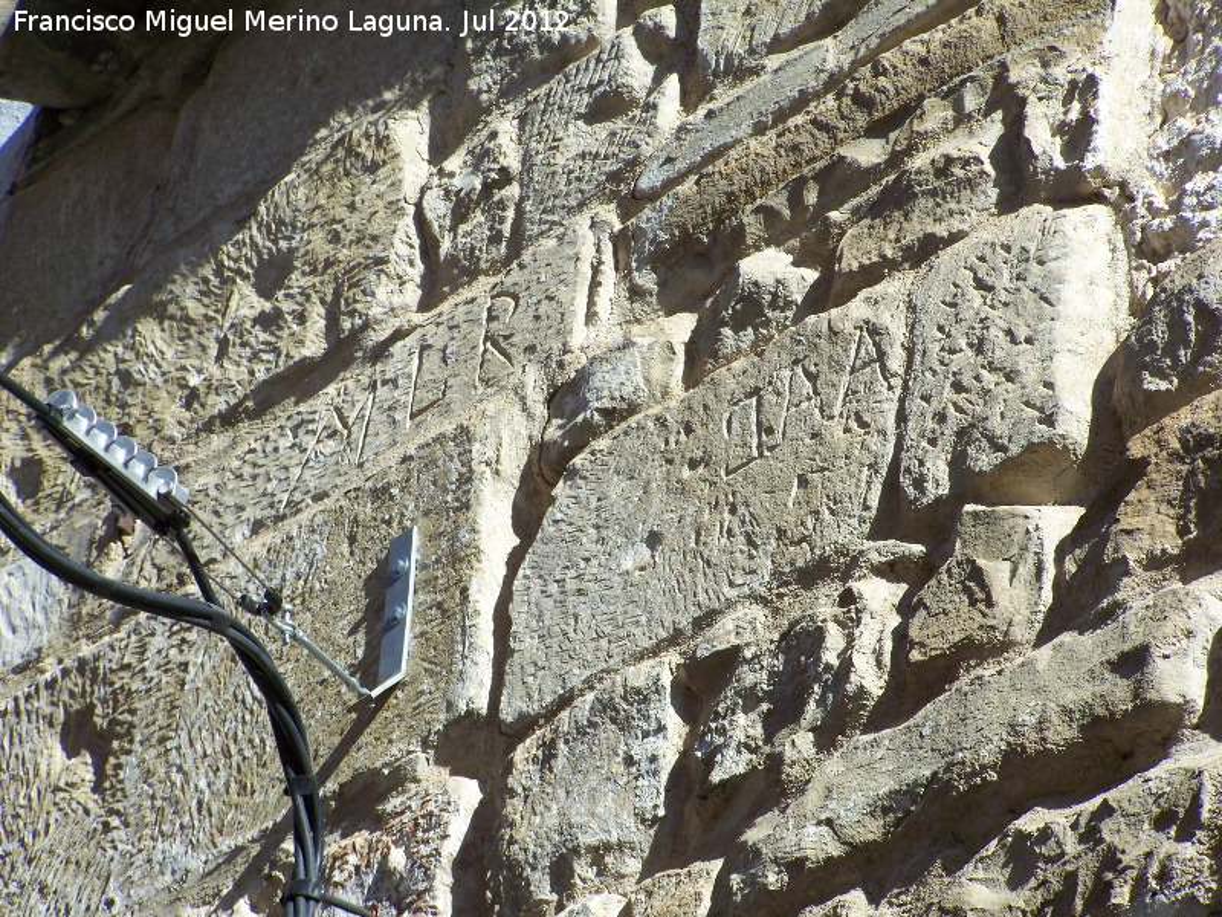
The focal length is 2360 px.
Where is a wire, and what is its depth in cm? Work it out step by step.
Location: (229, 549)
Endpoints: (187, 508), (277, 592)
Size in pixels = √((277 - 187)² + (592 - 508)²) = 123 px
Physical size ≈ 12.0 cm
Depth = focal length · physical size / size in pixels = 2360 · 12.0 / 123 = 230.2 cm
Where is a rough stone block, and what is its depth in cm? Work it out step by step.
Location: (709, 500)
Endpoints: (501, 708), (901, 338)
Size in pixels = √((901 - 501)² + (708 - 338)²) = 545 px
Physical size ≈ 51.9 cm
Depth = focal length · physical size / size in pixels = 2360 · 51.9 / 545 = 224.7 cm
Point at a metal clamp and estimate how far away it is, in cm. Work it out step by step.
Location: (388, 624)
Endpoints: (286, 642), (411, 604)
Size in pixels = √((411 - 286)² + (642 - 604)²) = 131 px
Physical size ≈ 13.5 cm
Depth = focal length · physical size / size in pixels = 2360 · 13.5 / 131 = 243.2 cm
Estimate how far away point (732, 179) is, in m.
2.507
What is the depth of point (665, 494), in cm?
229.3
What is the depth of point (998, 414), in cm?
206.5
